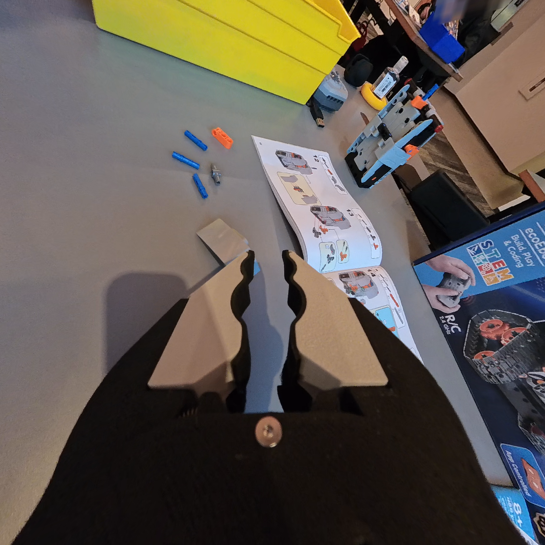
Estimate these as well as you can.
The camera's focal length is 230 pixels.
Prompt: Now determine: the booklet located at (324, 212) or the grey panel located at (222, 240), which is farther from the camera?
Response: The booklet.

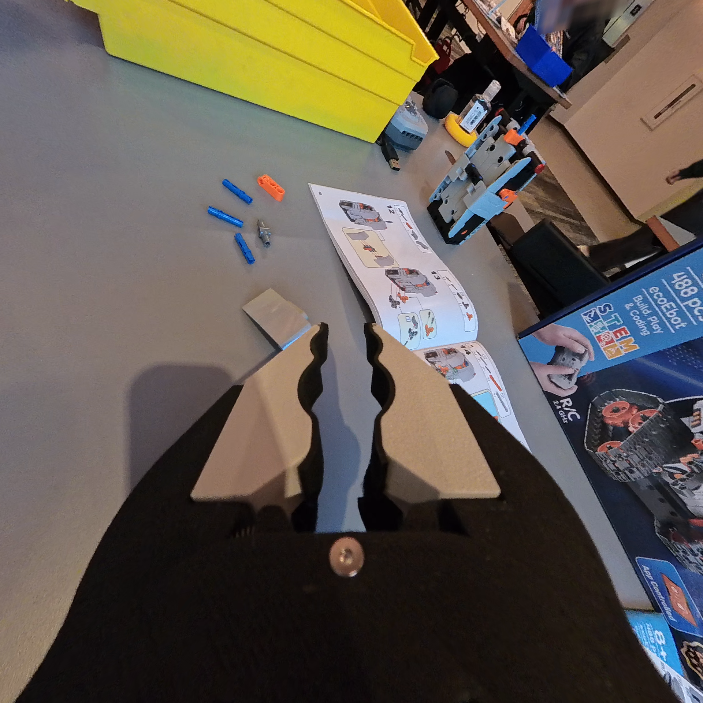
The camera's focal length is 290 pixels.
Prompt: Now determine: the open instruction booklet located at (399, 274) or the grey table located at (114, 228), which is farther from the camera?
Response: The open instruction booklet.

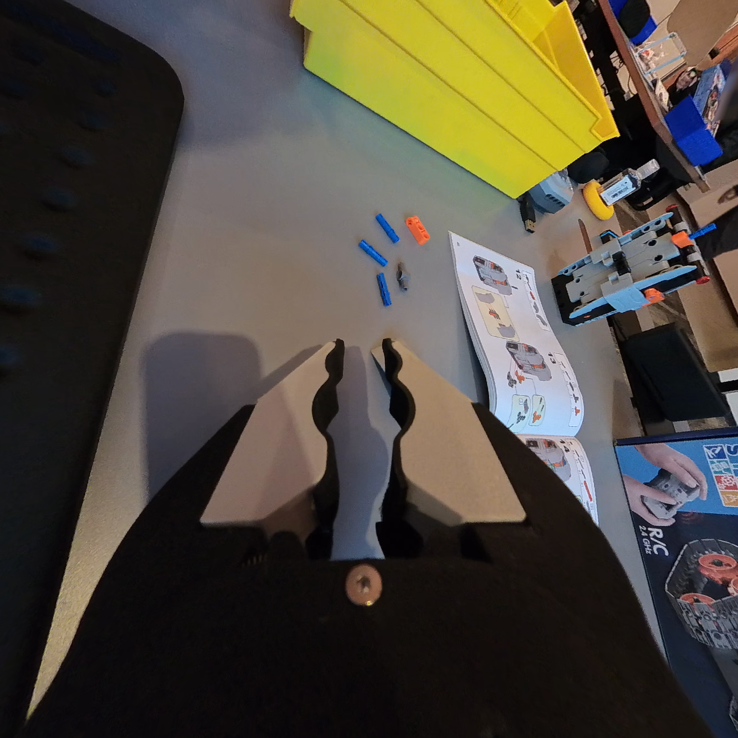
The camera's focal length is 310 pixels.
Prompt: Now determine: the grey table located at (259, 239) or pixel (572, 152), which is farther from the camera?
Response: Pixel (572, 152).

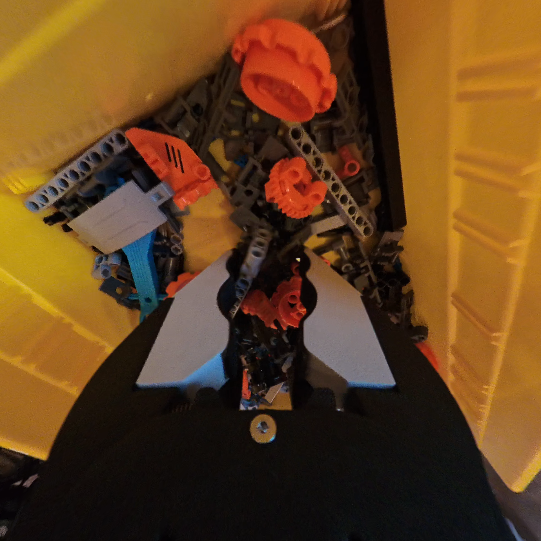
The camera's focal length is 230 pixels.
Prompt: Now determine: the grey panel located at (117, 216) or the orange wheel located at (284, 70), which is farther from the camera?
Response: The grey panel.

